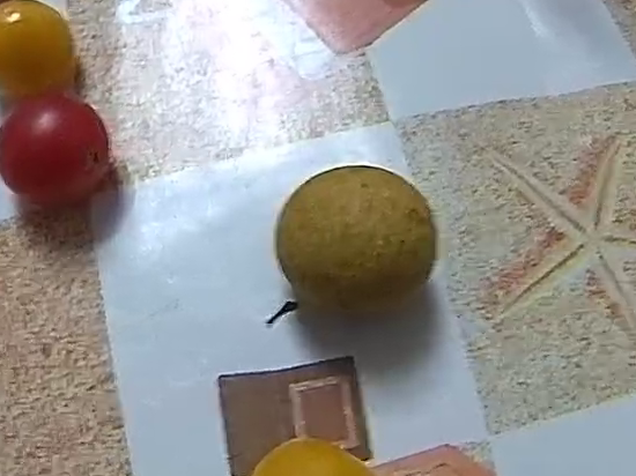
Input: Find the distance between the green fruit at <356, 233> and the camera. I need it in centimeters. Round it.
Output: 11
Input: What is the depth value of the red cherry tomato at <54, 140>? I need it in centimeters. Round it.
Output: 12
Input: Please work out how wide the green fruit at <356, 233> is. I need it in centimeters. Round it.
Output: 3
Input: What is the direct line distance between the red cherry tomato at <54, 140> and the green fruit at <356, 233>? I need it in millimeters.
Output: 59
